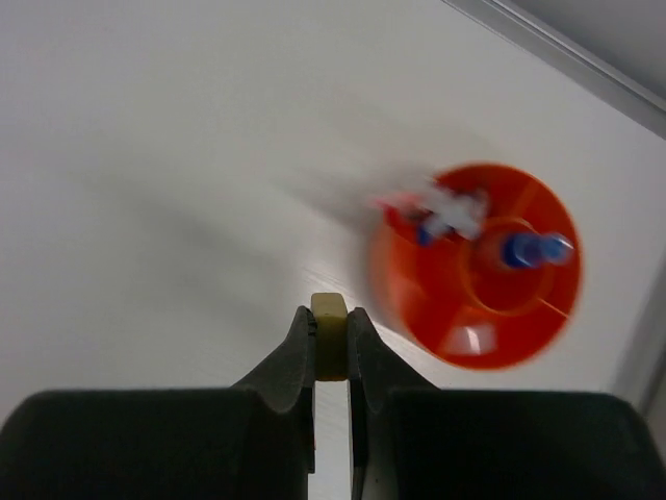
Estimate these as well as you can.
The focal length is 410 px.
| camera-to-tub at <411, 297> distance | 35.1 cm. |
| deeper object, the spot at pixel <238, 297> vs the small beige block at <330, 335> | The spot at pixel <238, 297>. |
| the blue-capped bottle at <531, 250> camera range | 23.6 cm. |
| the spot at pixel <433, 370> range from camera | 37.6 cm. |
